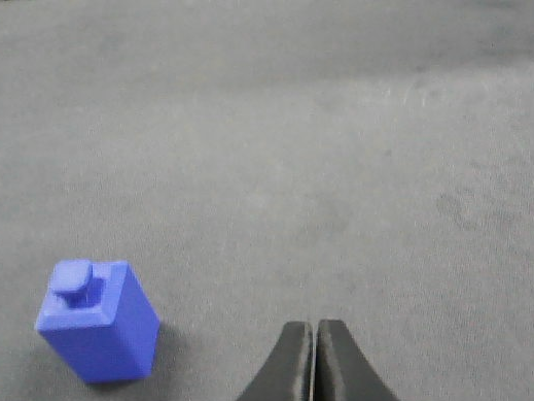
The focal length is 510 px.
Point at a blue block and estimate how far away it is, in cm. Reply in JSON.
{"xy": [97, 319], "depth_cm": 29.2}
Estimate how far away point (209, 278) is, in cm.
39.4
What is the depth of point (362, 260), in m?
0.397
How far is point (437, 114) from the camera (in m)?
0.518
